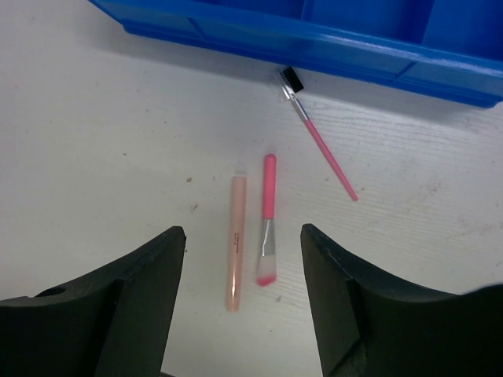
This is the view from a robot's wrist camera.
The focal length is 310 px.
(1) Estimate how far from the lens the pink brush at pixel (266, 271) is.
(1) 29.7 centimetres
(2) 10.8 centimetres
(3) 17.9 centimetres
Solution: 1
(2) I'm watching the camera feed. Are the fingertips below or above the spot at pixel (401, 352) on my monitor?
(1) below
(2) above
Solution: 2
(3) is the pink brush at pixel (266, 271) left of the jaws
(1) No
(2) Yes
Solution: 1
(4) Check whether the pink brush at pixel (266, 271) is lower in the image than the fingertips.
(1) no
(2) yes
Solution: 2
